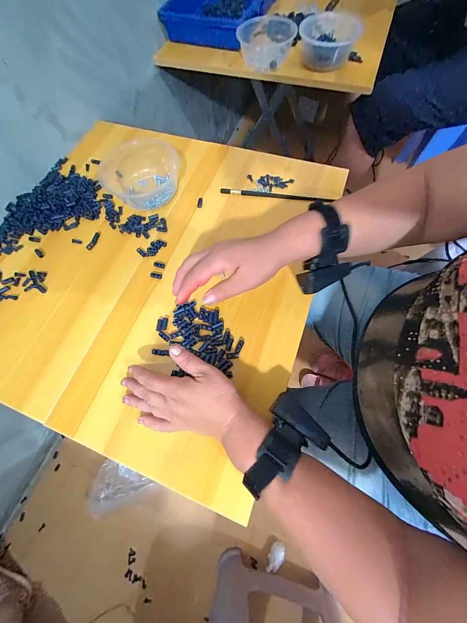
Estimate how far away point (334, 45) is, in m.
0.525
